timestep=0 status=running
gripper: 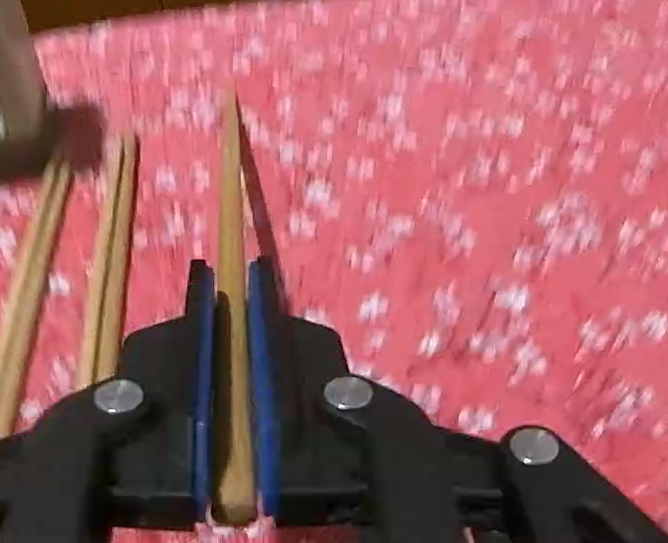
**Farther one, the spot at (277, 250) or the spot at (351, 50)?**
The spot at (351, 50)

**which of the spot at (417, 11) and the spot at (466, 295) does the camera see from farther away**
The spot at (417, 11)

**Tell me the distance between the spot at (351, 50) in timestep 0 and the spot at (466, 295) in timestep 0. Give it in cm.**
18.4 centimetres

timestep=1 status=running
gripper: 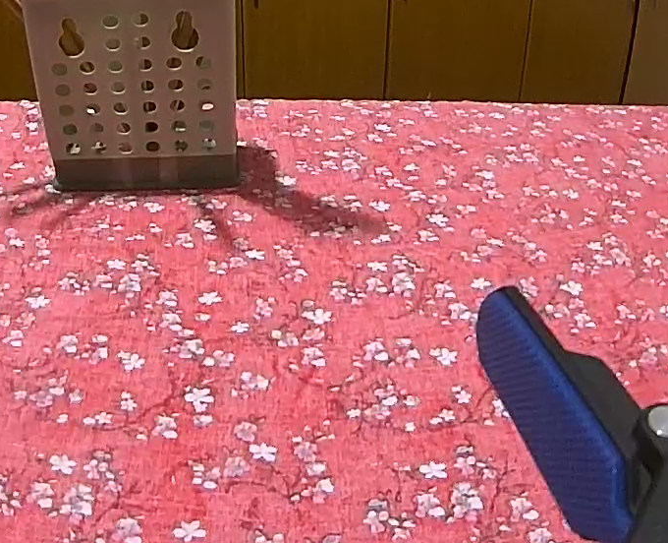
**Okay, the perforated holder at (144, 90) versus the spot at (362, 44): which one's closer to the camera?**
The perforated holder at (144, 90)

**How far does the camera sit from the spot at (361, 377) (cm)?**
28.0 centimetres

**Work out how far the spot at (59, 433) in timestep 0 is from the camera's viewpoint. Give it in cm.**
7.3 centimetres

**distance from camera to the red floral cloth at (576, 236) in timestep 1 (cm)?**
37.5 centimetres

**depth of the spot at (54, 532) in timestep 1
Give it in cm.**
19.9 centimetres

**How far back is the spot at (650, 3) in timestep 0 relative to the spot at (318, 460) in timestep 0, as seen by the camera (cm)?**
31.6 centimetres

